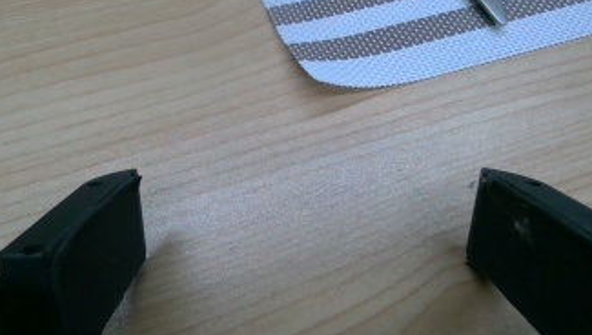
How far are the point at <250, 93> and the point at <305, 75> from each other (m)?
It comes to 0.019m.
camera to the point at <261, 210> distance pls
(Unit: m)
0.109m or so.
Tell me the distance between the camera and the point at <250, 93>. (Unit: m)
Maybe 0.127m.
